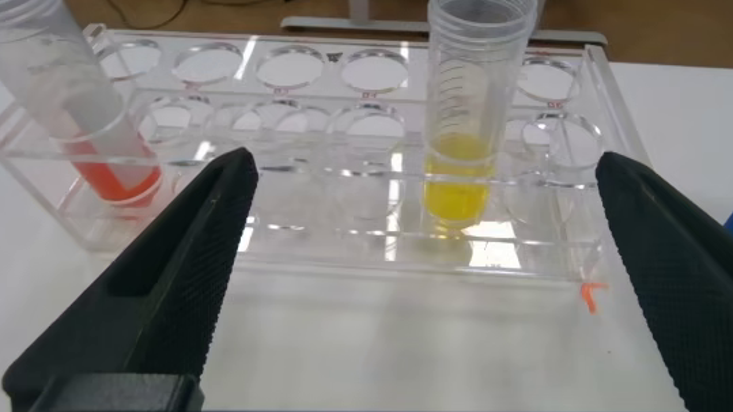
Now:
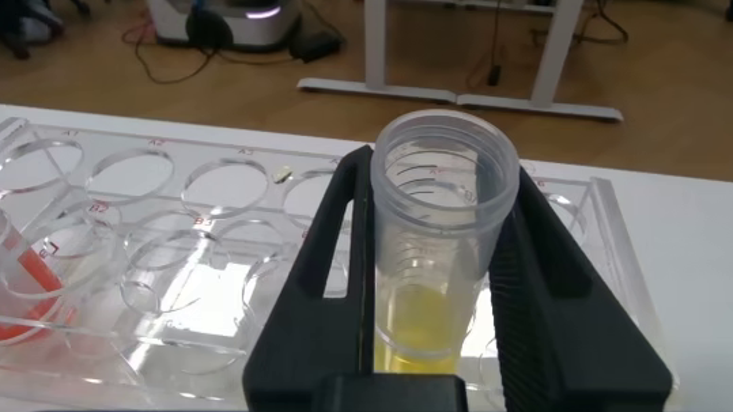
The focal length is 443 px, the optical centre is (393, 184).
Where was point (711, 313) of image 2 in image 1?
[682, 167]
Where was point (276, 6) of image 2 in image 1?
out of view
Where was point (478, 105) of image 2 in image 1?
hidden
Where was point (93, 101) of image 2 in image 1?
hidden
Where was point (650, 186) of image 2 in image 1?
[633, 75]
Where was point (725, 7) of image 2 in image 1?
out of view
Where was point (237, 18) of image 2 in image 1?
out of view
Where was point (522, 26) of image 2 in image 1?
out of view
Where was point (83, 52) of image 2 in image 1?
hidden
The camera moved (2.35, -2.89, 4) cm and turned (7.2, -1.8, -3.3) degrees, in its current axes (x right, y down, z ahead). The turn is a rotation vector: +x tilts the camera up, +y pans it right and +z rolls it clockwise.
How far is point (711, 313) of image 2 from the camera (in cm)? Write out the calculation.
Same point in image 1: (682, 167)
Lens distortion: small
Corrected for the turn = (682, 167) rotated by (-7.2, 1.8, 3.3) degrees = (703, 241)
Parallax in y = 241 - 313 = -72 px
Pixels from centre = 241 - 184 = 57 px
Depth = (focal length * move down - pixels from centre * move ahead) / parallax = (443 * (-2.89) - 57 * 4) / (-72) = (-1280.27 - 228) / (-72) = -1508.27 / (-72) = 20.9 cm
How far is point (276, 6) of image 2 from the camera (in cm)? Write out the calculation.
Same point in image 1: out of view, so can't triangulate
Depth by eye ≈ 181.4 cm
